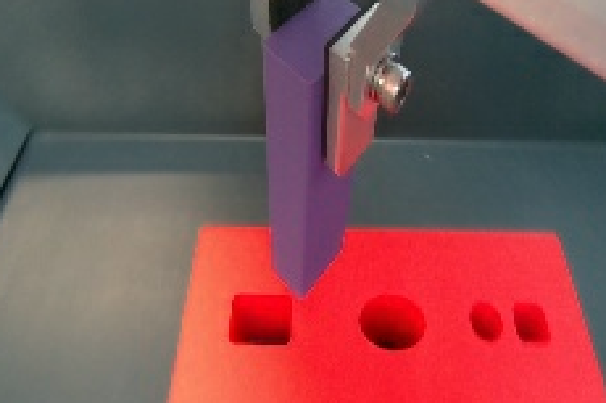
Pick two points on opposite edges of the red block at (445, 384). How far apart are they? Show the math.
True size ≈ 22.7 cm
Opposite edges: (172, 384), (602, 384)
Size in the image = 602 - 172 = 430 px
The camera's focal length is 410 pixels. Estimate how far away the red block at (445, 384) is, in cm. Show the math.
Distance from the camera = focal length × true size / size in the image = 410 × 22.7 / 430 = 21.6 cm
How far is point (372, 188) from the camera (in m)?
0.34
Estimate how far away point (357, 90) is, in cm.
11.9
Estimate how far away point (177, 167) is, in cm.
35.9
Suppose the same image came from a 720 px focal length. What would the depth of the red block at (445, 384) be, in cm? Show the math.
Distance from the camera = focal length × true size / size in the image = 720 × 22.7 / 430 = 38.0 cm
